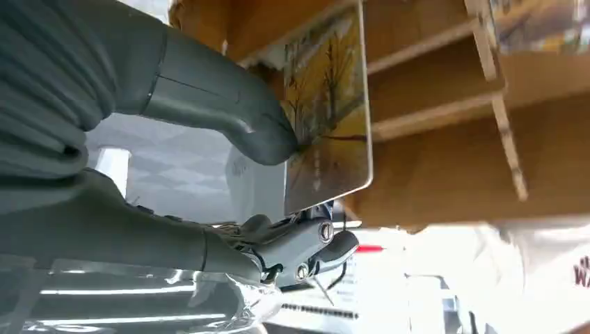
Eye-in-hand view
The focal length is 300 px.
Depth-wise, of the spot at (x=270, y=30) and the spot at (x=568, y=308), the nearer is the spot at (x=270, y=30).
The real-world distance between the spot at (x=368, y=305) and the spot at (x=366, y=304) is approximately 1.7 inches.
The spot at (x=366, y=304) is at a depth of 202.7 inches.
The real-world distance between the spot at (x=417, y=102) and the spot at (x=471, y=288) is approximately 22.6 inches.
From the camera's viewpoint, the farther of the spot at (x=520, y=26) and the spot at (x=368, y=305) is the spot at (x=368, y=305).
